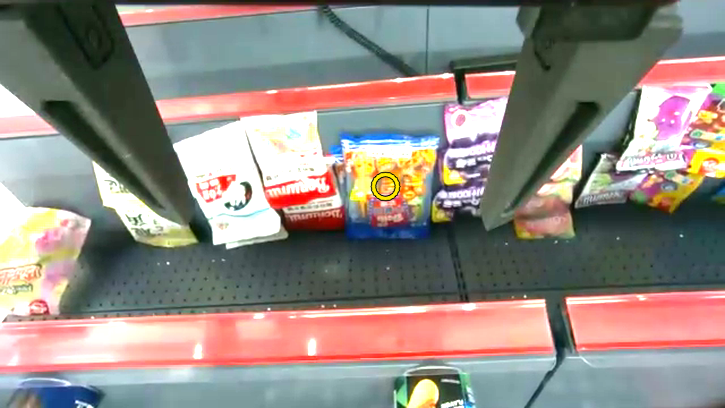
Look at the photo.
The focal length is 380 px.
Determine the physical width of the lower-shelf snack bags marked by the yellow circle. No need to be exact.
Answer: 15 cm.
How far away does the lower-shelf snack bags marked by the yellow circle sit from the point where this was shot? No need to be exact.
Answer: 67 cm.
